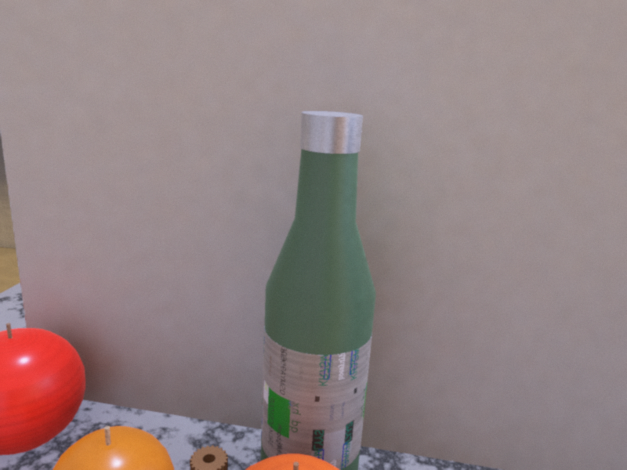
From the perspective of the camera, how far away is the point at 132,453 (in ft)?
0.85

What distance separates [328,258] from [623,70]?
18.2 centimetres

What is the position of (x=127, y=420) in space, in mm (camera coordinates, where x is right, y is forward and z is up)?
(-136, 371, -136)

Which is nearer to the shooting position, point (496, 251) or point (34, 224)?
point (496, 251)

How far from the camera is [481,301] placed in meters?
0.31

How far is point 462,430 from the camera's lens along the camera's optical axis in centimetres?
34.1

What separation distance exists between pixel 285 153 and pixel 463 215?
112 millimetres

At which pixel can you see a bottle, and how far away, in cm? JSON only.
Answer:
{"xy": [320, 306], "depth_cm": 24.7}

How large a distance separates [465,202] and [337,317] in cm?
10.8

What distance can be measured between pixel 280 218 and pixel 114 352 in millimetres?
168

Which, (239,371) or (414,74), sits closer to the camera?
(414,74)

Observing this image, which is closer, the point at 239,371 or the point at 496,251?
the point at 496,251

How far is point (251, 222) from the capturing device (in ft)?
1.06

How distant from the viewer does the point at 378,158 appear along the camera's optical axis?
297mm

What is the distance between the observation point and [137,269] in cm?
34.8

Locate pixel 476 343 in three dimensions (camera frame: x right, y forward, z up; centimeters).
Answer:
(10.4, 32.1, -6.9)

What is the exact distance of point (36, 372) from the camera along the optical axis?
1.025 feet

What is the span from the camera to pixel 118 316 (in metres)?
0.36
